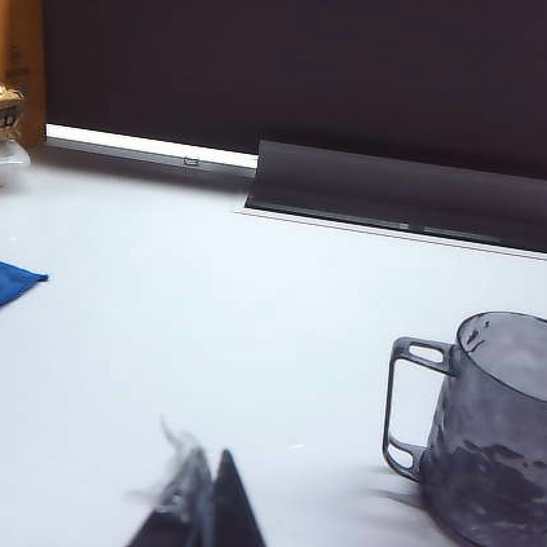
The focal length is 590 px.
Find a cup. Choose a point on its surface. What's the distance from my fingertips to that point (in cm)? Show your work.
Where the fingertips would meet: pixel (208, 473), depth: about 9.5 cm
Cup: pixel (515, 432), depth: about 25.6 cm
Ahead = object depth - fingertip depth = 25.6 - 9.5 = 16.1 cm
Right of the fingertips: about 11.8 cm
Down from the fingertips: about 4.7 cm
Distance = sqrt(ahead^2 + right^2 + down^2) = sqrt(16.1^2 + 11.8^2 + 4.7^2) = 20.5 cm
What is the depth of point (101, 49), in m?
0.728
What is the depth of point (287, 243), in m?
0.591
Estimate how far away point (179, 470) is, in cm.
31.4
